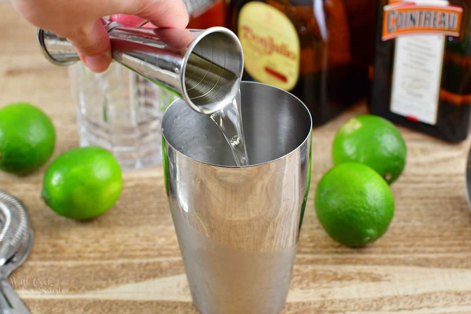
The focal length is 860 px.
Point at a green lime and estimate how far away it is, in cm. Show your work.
Position in the image: (353, 203)
Endpoints: (338, 165), (369, 242)
Size in the image = √((369 − 338)² + (242 − 165)²) = 83 px
Actual size ≈ 5.4 cm
Depth = focal length × actual size ÷ size in the image = 860 × 5.4 ÷ 83 = 56.0 cm
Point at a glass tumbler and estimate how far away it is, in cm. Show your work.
Position in the image: (120, 113)
Endpoints: (75, 64), (160, 161)
Size in the image = √((160 − 75)² + (161 − 64)²) = 129 px
Actual size ≈ 10.3 cm
Depth = focal length × actual size ÷ size in the image = 860 × 10.3 ÷ 129 = 68.7 cm
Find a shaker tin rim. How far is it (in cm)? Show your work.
Position in the image: (254, 165)
Endpoints: (167, 144), (311, 123)
Size in the image = √((311 − 167)² + (144 − 123)²) = 146 px
Actual size ≈ 8.1 cm
Depth = focal length × actual size ÷ size in the image = 860 × 8.1 ÷ 146 = 47.7 cm
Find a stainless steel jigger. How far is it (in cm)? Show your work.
Position in the image: (170, 59)
Endpoints: (37, 35), (241, 72)
Size in the image = √((241 − 37)² + (72 − 35)²) = 207 px
Actual size ≈ 11.6 cm
Depth = focal length × actual size ÷ size in the image = 860 × 11.6 ÷ 207 = 48.2 cm
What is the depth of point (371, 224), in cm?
55.5
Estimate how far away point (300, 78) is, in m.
0.680
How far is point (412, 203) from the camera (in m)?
0.623
